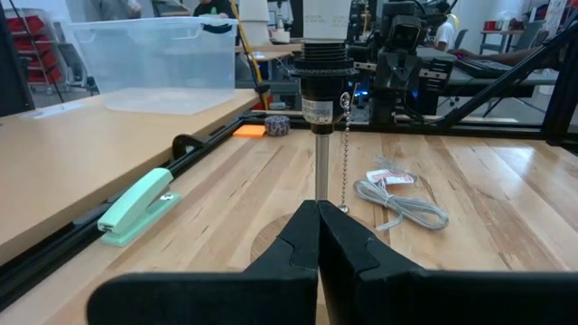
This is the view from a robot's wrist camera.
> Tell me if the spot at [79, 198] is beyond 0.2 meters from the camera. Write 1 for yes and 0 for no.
1
